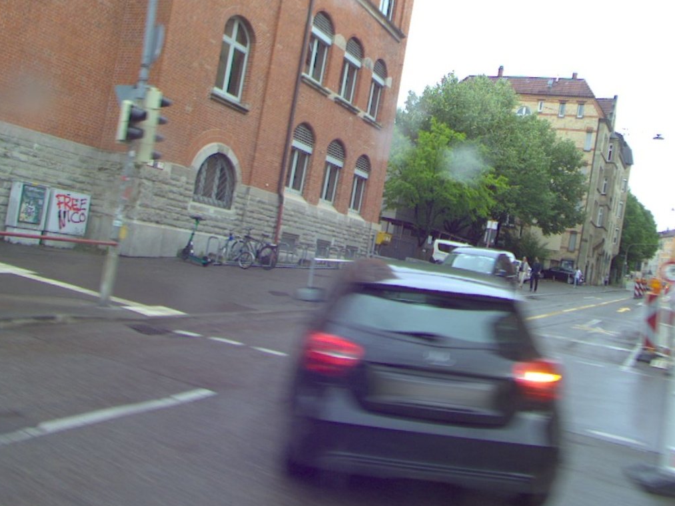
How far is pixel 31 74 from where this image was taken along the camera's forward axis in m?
16.3

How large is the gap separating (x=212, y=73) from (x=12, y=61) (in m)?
5.64

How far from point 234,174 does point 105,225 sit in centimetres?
488

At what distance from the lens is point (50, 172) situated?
17.1 meters

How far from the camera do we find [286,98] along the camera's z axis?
23053mm

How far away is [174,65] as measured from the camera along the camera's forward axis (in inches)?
713

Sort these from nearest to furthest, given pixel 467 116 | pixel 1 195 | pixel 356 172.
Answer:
pixel 1 195 → pixel 356 172 → pixel 467 116

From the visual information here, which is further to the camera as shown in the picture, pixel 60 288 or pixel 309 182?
pixel 309 182

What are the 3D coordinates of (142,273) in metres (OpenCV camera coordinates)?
(-4.32, 0.44, 14.68)

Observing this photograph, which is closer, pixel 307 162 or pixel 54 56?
pixel 54 56

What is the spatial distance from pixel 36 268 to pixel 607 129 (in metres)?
63.7

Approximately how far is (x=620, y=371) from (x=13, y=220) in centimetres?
1377

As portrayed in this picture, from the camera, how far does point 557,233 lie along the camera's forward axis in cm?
5374

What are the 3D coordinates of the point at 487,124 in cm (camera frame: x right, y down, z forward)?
(1035, -855, 4516)

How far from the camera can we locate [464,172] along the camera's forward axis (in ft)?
126

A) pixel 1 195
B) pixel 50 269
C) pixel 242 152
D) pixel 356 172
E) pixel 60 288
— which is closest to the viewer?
pixel 60 288

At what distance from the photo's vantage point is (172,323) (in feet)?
32.2

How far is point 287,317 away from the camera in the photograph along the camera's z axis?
1226cm

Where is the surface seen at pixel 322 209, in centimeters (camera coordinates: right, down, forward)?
(-59, -168, 2617)

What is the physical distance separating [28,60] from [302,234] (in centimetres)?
1159

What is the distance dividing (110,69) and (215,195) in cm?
475

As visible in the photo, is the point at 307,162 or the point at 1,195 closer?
the point at 1,195

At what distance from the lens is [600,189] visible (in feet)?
220
